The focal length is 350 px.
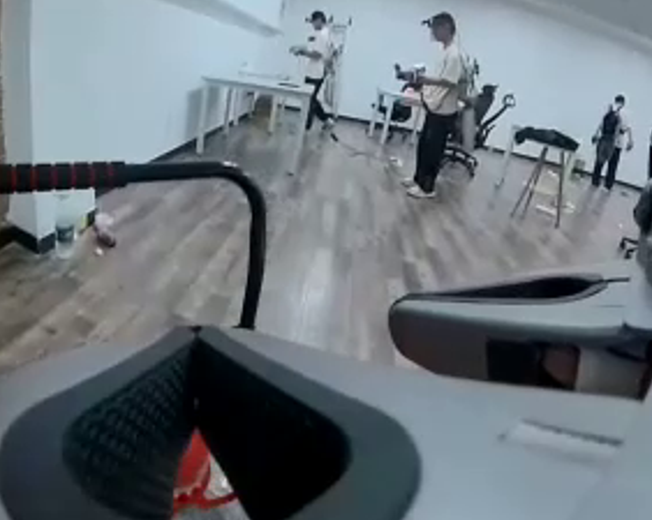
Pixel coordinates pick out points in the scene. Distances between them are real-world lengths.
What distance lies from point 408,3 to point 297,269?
5.24 meters

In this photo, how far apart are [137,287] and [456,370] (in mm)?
1413

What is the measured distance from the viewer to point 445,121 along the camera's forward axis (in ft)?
9.64

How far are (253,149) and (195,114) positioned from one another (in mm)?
725

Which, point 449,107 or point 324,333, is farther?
point 449,107

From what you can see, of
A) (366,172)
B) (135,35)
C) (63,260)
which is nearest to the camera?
(63,260)

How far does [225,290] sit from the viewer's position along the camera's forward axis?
1.49m

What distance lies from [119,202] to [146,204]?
172 millimetres

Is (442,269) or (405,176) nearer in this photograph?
(442,269)

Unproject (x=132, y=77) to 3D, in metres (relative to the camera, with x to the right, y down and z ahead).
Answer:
(-1.142, -1.108, 1.700)

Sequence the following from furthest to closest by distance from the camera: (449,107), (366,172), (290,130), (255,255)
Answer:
(290,130) → (366,172) → (449,107) → (255,255)

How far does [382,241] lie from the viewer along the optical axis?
2.28 meters

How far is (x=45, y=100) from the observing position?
929 millimetres

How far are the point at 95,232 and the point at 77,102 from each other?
66.6cm

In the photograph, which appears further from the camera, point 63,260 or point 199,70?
point 199,70

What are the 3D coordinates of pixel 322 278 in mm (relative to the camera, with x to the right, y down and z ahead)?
(-16, 90, 1778)

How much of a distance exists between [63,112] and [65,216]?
0.46 metres

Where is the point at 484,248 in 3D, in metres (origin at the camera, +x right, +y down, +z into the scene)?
(1.103, -0.044, 2.571)

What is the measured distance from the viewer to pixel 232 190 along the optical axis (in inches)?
93.14

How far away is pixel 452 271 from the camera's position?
2.17 metres

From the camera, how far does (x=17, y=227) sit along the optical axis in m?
1.15

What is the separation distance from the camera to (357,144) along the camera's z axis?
177.16 inches

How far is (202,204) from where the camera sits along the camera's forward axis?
6.820 ft
